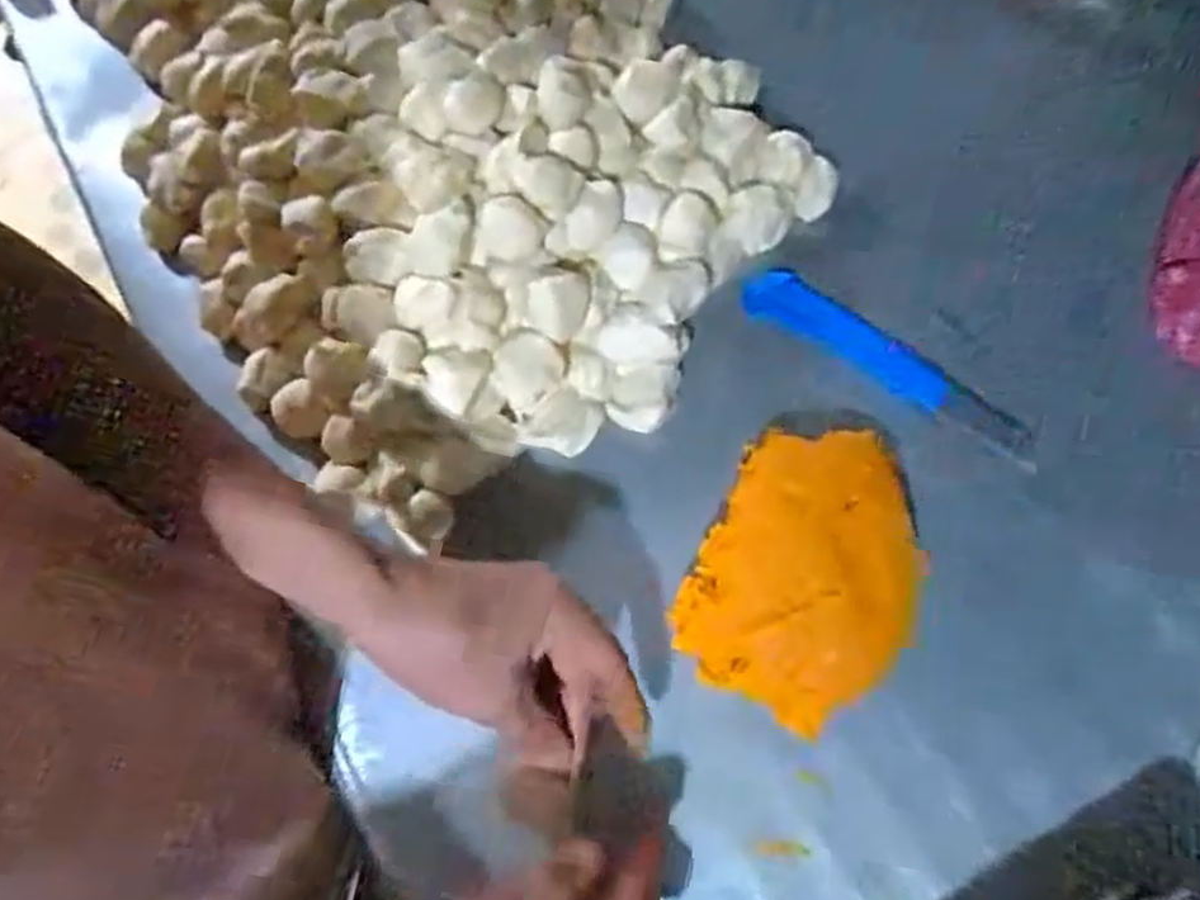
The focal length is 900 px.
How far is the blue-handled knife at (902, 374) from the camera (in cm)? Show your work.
Opposite edges: (746, 281), (1031, 442)
Actual size across the line of sight ≈ 20.3 cm
Apparent size = sqrt((1031 - 746)^2 + (442 - 281)^2) = 327 px
Depth = focal length * actual size / apparent size = 900 * 20.3 / 327 = 55.9 cm
